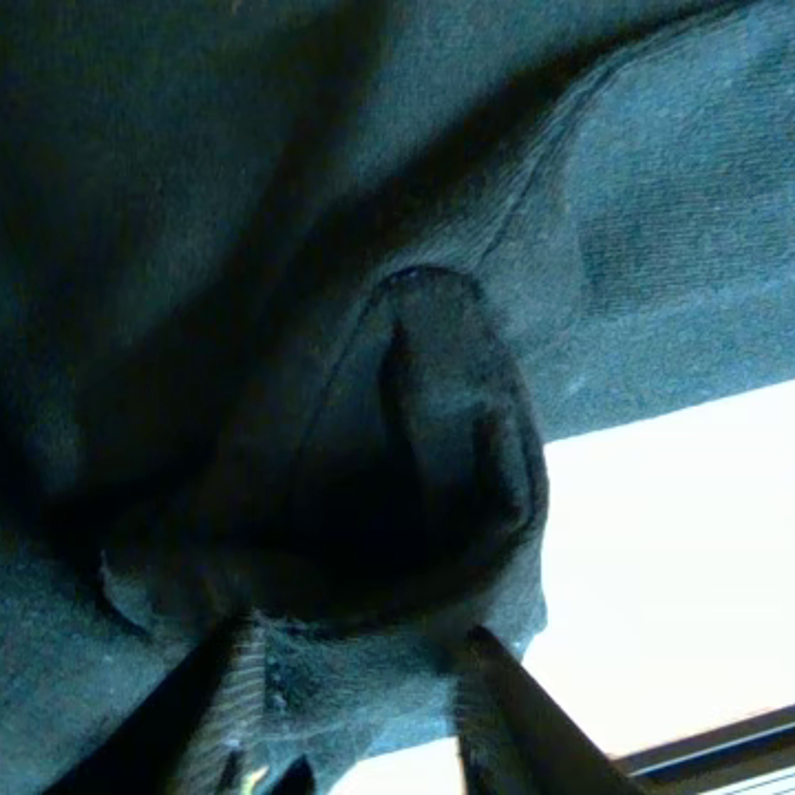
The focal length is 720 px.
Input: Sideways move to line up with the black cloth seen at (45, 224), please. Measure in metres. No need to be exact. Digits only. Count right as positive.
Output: -0.04
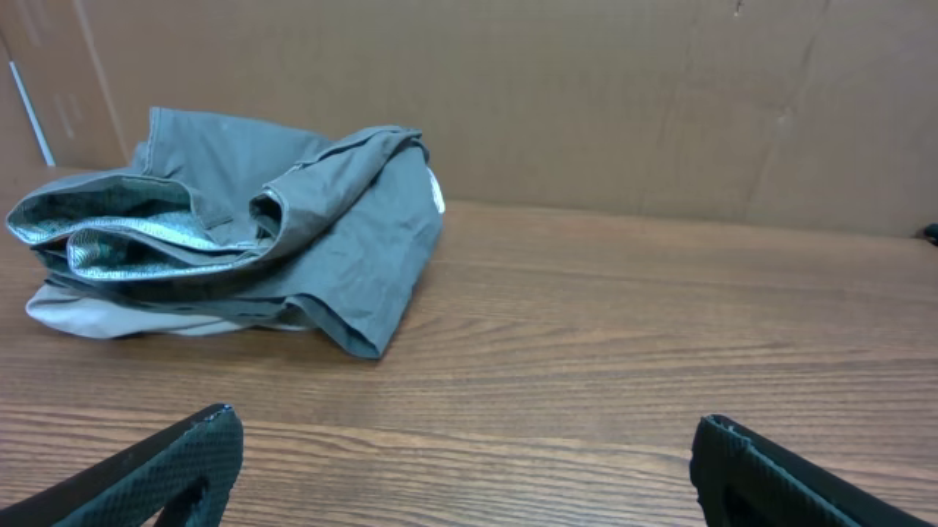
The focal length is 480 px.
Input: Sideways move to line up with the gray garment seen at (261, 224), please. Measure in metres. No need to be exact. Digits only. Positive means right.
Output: -0.13
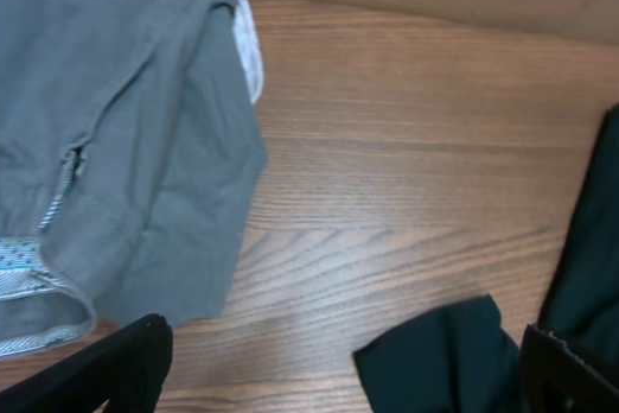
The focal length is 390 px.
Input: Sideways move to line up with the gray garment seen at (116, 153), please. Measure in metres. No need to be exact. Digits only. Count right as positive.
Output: -0.13
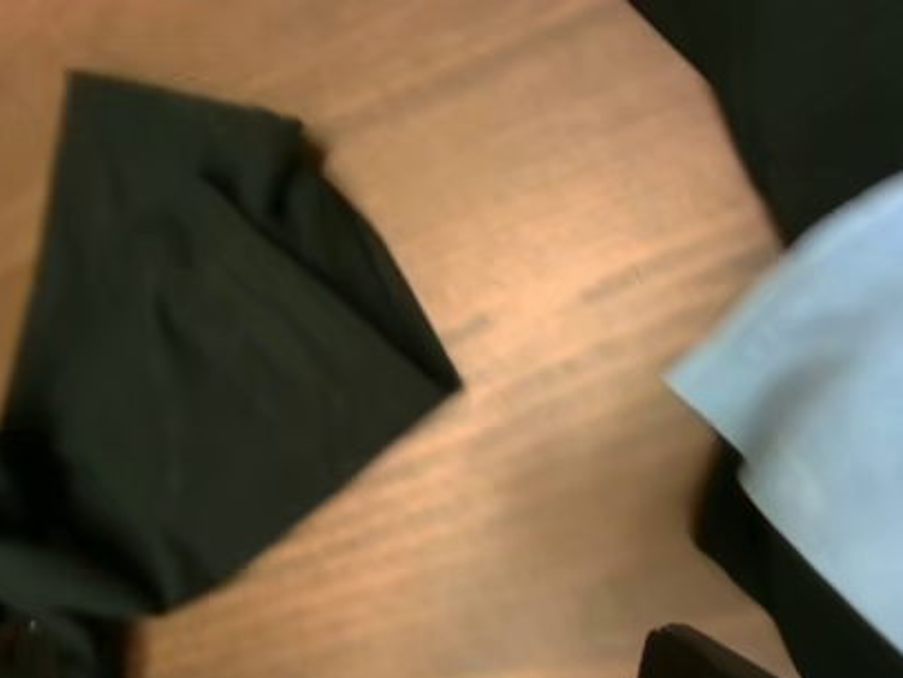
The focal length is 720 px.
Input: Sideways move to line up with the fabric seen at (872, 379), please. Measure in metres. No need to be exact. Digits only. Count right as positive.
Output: 0.14
